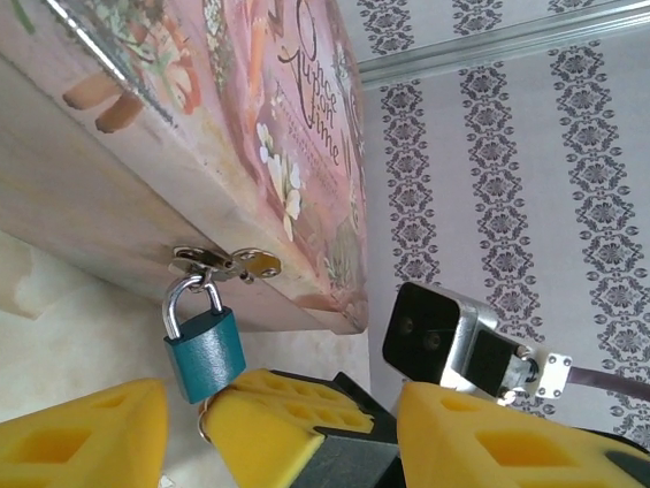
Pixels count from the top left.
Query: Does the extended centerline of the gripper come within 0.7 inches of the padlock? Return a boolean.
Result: false
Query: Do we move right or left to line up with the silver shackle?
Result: left
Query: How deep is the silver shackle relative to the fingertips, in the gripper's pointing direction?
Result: 2.1 inches
